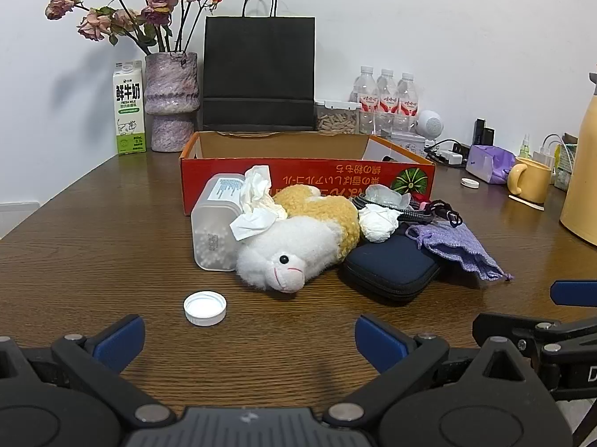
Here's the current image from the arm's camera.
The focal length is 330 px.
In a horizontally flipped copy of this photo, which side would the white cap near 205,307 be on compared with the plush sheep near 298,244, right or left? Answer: right
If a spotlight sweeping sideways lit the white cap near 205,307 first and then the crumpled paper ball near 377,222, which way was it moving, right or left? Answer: right
